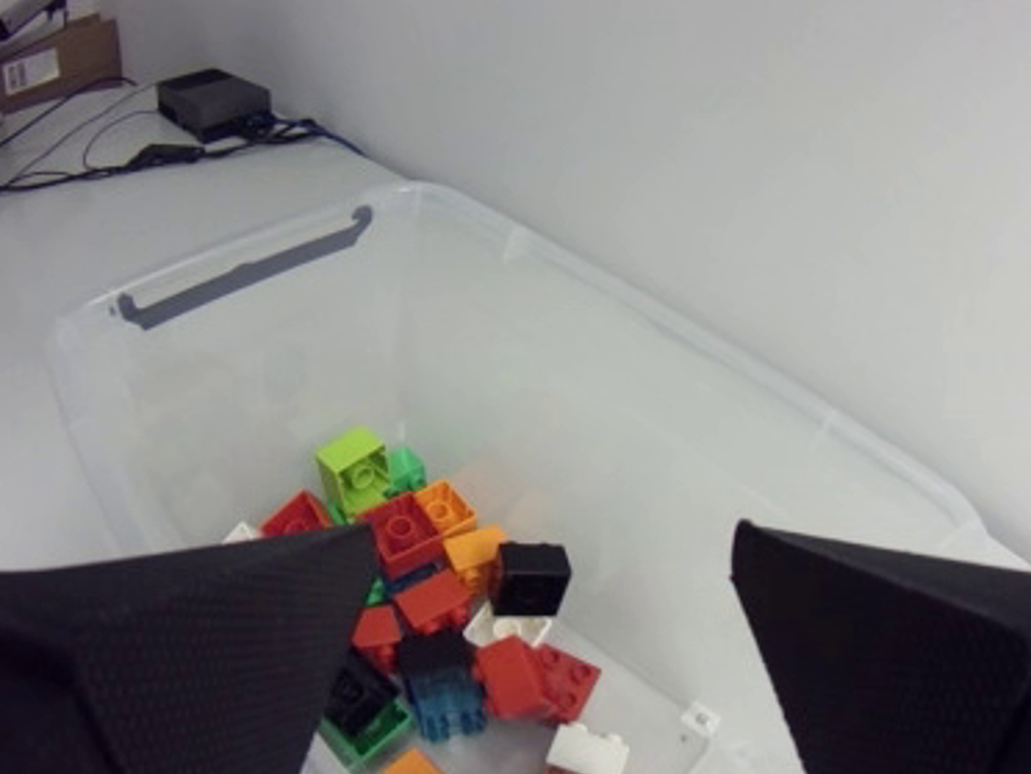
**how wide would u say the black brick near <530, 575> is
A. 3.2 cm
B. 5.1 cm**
A

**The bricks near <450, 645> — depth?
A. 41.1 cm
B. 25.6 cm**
B

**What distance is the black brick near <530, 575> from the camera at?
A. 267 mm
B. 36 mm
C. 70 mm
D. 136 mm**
A

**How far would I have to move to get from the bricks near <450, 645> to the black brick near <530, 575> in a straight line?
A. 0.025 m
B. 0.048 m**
B

